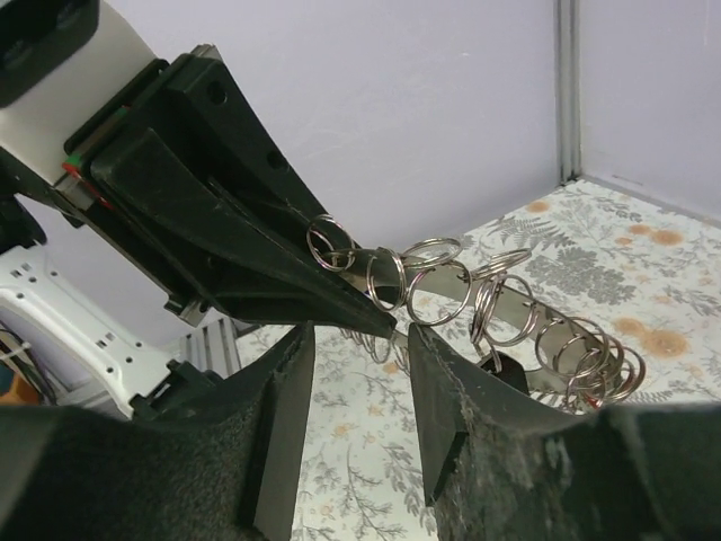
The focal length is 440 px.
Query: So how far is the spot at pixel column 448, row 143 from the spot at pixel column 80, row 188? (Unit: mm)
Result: ~713 mm
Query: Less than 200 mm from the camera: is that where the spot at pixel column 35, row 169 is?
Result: Yes
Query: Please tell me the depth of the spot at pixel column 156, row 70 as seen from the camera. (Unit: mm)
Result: ~158 mm
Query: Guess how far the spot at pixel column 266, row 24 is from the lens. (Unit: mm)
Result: ~600 mm
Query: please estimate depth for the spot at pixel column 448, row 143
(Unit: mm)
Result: ~782 mm
